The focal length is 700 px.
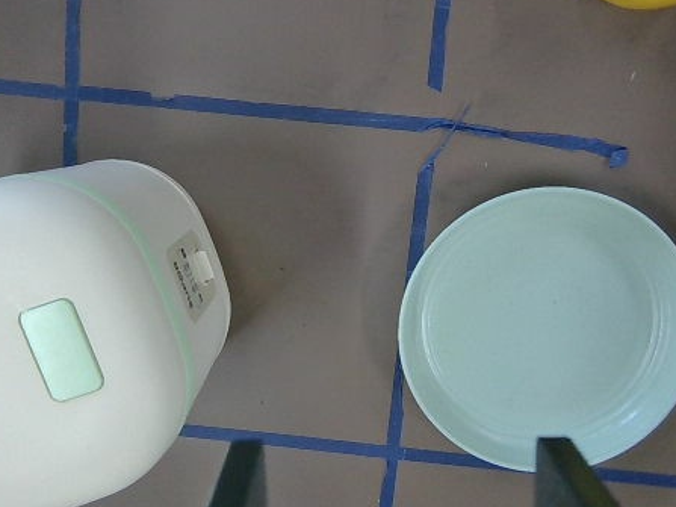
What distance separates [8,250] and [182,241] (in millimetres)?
106

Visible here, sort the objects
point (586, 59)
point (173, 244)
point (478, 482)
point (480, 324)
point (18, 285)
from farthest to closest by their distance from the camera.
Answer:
point (478, 482), point (480, 324), point (586, 59), point (173, 244), point (18, 285)

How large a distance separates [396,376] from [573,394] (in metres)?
0.126

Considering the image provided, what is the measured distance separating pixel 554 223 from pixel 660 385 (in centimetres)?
13.7

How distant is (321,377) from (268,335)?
0.163ft

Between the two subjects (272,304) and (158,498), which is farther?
(158,498)

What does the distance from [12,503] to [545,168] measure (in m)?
0.367

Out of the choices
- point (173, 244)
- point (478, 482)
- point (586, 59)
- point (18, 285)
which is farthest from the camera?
point (478, 482)

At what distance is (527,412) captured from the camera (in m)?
0.503

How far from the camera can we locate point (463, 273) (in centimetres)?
47.7

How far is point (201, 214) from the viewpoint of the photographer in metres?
0.491

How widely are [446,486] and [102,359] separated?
30.5 centimetres

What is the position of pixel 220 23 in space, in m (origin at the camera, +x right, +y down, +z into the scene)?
(-0.079, -0.153, 0.460)

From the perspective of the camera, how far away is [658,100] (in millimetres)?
455

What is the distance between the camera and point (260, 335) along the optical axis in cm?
51.0

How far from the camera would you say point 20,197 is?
0.318 meters

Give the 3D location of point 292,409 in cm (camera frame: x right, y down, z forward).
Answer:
(-3.3, 11.4, 52.1)

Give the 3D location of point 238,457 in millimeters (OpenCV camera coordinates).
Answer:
(-20, 41, 142)

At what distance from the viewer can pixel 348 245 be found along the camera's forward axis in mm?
490

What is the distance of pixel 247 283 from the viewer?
0.501 meters

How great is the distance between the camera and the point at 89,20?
464mm

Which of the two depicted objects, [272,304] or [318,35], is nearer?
[318,35]
